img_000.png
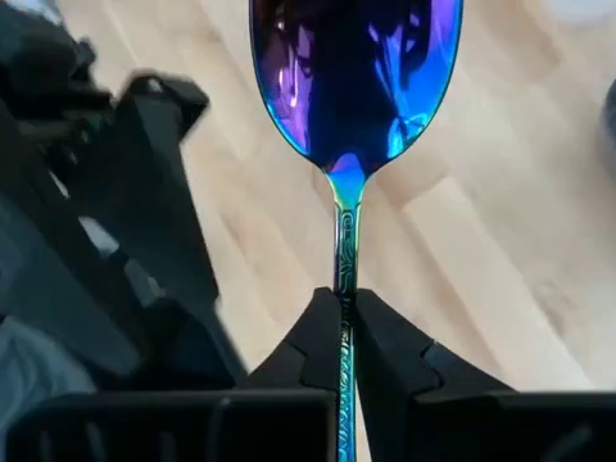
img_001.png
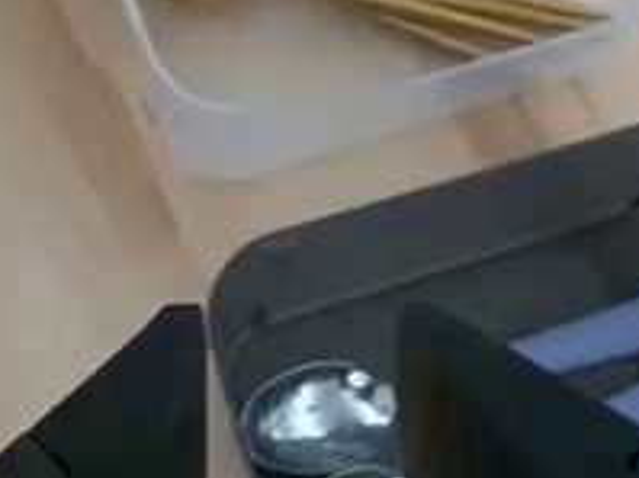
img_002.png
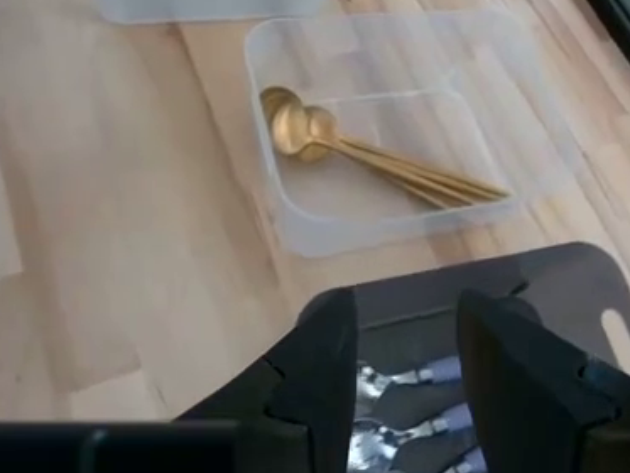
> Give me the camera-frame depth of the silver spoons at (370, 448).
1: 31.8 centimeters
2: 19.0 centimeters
1
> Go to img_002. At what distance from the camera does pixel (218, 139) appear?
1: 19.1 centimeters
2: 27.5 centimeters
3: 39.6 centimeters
3
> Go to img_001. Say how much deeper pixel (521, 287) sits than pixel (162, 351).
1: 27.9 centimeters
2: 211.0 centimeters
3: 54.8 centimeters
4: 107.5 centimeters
1
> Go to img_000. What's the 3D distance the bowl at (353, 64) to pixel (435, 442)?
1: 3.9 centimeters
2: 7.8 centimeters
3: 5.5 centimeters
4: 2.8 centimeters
2
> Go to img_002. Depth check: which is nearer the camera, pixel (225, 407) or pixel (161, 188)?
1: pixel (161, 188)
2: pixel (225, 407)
2
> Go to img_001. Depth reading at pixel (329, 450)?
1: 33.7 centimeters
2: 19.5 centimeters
1
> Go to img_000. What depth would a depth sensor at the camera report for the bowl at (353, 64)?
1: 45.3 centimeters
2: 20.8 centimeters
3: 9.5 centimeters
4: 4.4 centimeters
3
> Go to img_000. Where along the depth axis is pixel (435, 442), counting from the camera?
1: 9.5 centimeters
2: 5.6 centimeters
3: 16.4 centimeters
2
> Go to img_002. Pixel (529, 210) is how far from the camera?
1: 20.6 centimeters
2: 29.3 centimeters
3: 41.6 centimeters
3
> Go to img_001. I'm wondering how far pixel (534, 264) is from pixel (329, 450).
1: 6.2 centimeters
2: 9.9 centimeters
2
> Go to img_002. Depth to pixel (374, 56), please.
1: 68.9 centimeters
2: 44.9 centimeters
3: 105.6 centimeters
2
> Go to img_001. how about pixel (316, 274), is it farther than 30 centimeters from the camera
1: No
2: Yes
2
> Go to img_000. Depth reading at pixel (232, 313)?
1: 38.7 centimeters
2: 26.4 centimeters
1
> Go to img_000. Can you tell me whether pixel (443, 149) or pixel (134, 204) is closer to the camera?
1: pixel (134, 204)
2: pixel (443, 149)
1
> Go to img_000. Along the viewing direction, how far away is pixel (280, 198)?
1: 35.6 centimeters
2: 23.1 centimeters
1
